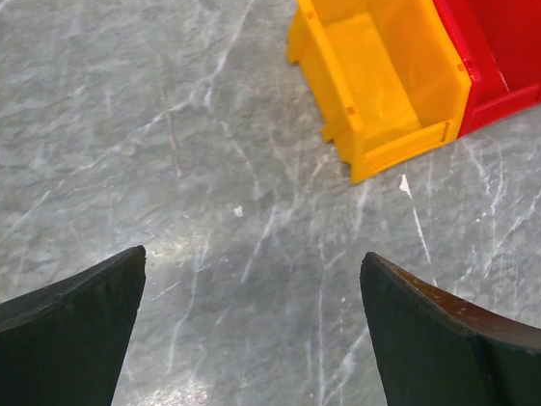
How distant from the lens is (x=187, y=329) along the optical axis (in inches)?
13.63

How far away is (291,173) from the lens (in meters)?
0.381

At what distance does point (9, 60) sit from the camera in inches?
13.90

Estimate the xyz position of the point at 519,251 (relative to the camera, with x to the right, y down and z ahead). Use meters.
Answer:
(0.272, 0.053, 0.410)

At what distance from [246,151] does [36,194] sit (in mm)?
199

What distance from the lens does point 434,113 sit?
0.382 m

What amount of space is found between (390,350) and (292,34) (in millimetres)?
333

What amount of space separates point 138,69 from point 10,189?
0.163 meters

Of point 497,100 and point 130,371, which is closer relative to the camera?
point 130,371

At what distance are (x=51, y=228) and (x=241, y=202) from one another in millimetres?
176

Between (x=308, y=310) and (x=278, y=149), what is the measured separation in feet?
0.528

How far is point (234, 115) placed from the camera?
38.0 cm

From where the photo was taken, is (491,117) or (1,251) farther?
(491,117)

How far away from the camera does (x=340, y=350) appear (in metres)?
0.365

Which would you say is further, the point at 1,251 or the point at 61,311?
the point at 1,251

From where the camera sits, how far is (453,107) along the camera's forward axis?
355 mm

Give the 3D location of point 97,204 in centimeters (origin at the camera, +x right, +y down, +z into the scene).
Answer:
(-16.1, 0.2, 34.8)

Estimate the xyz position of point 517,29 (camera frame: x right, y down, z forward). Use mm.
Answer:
(258, -181, 398)

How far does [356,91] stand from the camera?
1.322ft

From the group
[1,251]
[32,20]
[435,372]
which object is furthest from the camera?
[32,20]

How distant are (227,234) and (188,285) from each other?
0.060 m

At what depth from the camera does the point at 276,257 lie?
368mm

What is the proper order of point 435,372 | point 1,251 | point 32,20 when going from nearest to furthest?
1. point 435,372
2. point 1,251
3. point 32,20
